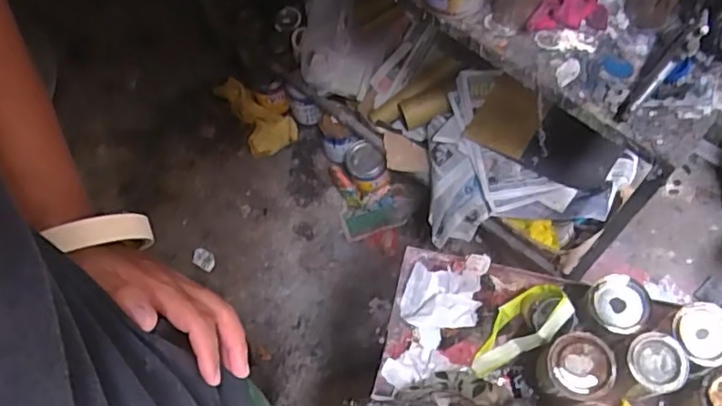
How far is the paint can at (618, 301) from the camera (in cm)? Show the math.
Edge pixels: (586, 304), (651, 304)
Physical size: about 7.8 cm
Size in the image = 651 - 586 = 65 px
Focal length: about 590 px
Depth = focal length * physical size / size in the image = 590 * 7.8 / 65 = 70.8 cm
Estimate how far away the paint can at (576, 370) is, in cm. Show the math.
Edge pixels: (537, 366), (616, 366)
Physical size: about 9.1 cm
Size in the image = 616 - 537 = 79 px
Depth = focal length * physical size / size in the image = 590 * 9.1 / 79 = 68.0 cm
